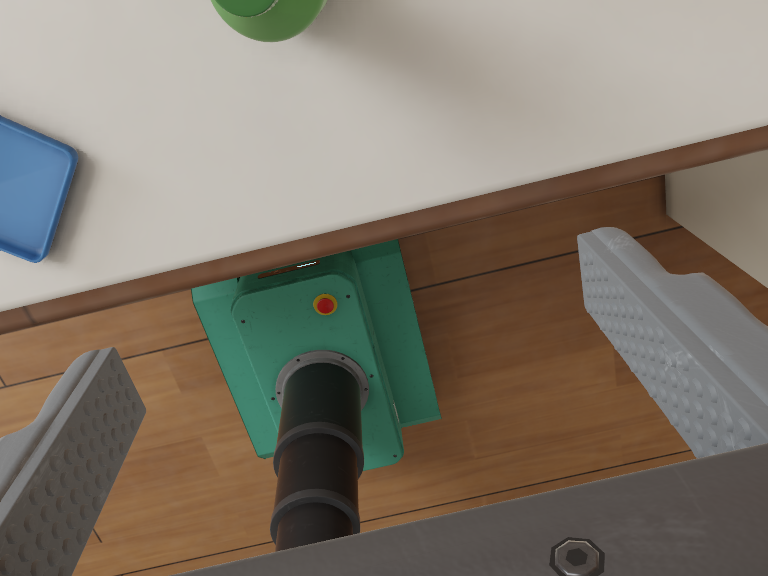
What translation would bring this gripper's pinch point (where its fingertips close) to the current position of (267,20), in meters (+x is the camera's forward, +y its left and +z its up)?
(0.199, 0.057, 0.158)

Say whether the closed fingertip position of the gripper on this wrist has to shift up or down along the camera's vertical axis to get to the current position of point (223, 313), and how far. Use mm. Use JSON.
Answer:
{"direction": "down", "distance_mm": 46}

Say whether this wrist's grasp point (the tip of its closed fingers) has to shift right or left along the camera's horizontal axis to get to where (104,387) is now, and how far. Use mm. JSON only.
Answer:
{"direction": "left", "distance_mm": 54}

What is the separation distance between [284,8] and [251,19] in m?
0.02

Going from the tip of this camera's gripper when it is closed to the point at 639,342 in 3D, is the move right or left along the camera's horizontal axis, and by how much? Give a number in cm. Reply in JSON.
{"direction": "right", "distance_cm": 5.6}

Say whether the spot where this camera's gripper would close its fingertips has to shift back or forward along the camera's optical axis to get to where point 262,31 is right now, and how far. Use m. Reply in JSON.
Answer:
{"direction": "forward", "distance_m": 0.215}

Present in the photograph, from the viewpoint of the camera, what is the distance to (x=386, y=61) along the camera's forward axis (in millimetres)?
555

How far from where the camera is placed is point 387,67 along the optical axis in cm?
55.7

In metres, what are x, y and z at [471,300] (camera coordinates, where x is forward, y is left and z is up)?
(1.544, -0.214, -0.031)

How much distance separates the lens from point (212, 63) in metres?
0.55

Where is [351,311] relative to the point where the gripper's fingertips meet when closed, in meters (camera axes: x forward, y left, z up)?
(1.116, 0.058, -0.038)

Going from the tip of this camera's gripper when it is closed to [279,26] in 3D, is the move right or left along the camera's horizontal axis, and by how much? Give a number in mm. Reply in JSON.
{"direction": "left", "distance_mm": 52}

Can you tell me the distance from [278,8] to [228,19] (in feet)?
0.14

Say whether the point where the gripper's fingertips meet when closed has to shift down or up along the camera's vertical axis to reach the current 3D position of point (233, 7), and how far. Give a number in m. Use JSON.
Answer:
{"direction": "up", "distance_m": 0.140}

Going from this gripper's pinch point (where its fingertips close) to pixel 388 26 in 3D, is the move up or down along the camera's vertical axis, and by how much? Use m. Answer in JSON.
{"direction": "up", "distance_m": 0.234}

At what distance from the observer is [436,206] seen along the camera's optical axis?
0.62 meters

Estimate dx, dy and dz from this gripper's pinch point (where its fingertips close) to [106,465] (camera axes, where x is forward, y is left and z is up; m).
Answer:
(-0.018, 0.051, -0.029)

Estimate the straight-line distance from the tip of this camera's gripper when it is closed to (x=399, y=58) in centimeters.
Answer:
45.4

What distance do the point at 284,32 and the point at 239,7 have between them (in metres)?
0.08

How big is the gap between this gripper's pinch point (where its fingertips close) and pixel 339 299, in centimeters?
110.6
